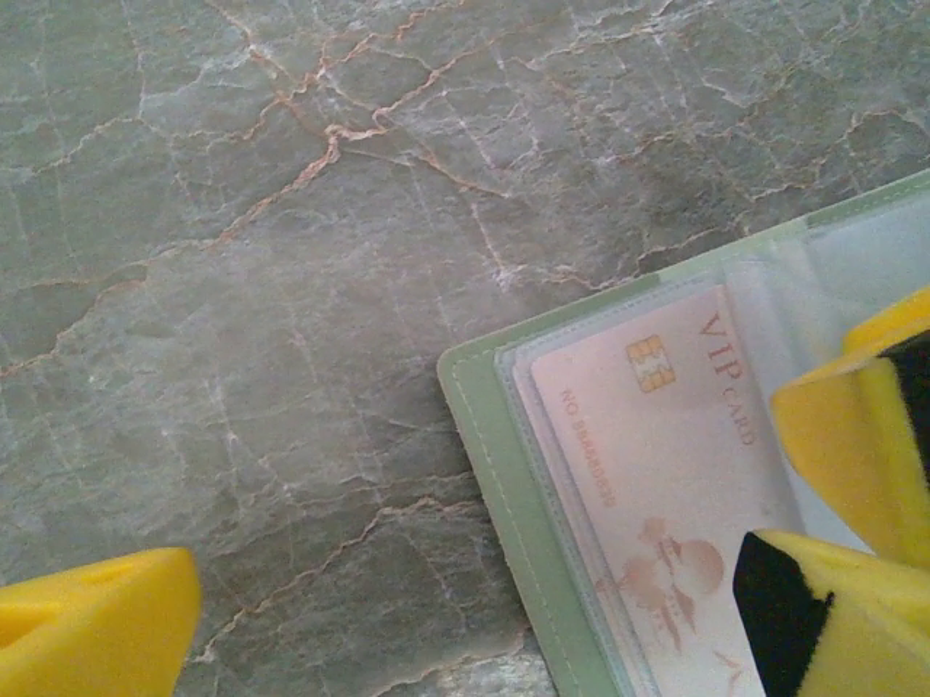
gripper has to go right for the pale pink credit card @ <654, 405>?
yep

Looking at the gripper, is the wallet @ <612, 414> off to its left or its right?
right

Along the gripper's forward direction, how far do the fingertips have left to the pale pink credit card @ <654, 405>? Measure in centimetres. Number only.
4.2

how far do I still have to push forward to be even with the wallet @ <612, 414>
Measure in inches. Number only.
1.6

